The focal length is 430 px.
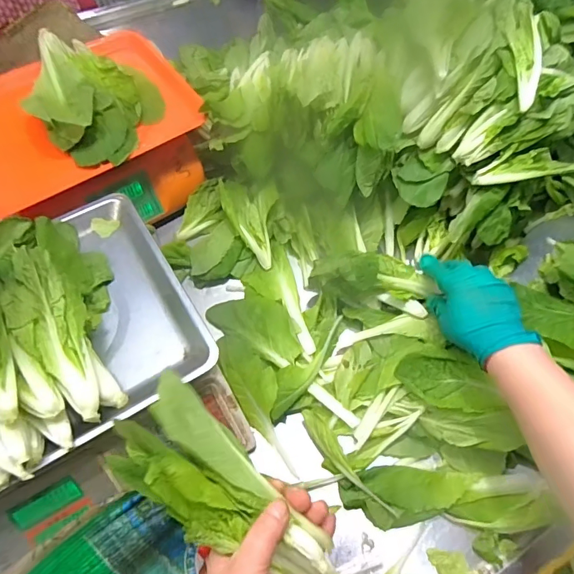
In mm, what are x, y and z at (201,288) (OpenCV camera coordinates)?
(-114, 2, 574)

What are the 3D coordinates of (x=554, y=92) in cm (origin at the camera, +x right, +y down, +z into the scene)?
(30.3, -22.0, 49.1)

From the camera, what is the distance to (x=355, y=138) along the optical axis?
1.707 ft

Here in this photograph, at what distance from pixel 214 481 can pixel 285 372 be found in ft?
0.589

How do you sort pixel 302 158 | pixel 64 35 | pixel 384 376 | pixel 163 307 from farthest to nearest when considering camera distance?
1. pixel 64 35
2. pixel 302 158
3. pixel 384 376
4. pixel 163 307

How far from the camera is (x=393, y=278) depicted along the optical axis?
52.6 centimetres

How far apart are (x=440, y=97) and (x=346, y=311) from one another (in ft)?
0.907

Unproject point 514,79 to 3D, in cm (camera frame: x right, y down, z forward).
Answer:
(26.3, -23.9, 50.0)

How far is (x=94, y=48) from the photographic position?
581 mm

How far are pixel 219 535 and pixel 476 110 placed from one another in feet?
1.654

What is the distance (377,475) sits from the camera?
45.2 cm

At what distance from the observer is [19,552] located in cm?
39.0

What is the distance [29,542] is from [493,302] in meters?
0.498

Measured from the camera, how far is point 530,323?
51.6 cm

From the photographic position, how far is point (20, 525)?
388 mm

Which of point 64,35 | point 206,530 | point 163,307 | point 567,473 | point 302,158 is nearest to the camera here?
point 206,530

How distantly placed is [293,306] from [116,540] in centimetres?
30.6

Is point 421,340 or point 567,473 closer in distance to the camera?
point 567,473

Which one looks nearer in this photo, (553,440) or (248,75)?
(553,440)

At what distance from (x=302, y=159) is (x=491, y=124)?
22.5 centimetres

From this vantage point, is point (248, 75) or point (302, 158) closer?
point (302, 158)

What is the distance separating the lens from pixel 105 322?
43.9 centimetres

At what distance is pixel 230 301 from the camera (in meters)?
0.557
